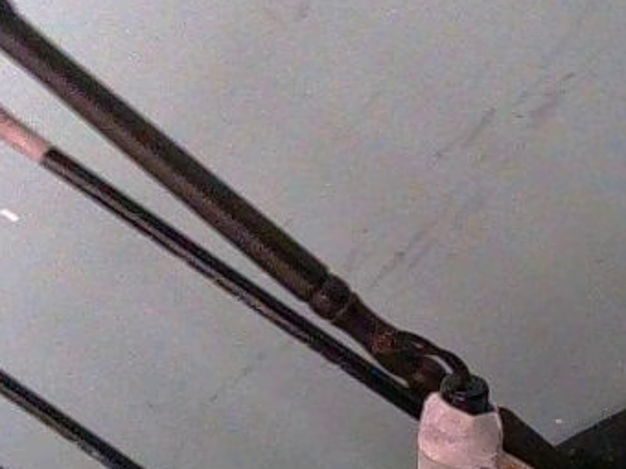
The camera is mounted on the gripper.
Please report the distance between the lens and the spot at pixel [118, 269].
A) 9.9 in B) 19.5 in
B) 19.5 in

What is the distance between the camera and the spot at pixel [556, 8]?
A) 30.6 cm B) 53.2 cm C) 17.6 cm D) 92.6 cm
A) 30.6 cm

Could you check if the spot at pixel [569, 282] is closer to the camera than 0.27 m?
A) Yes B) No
B) No

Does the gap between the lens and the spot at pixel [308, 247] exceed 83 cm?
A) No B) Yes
A) No

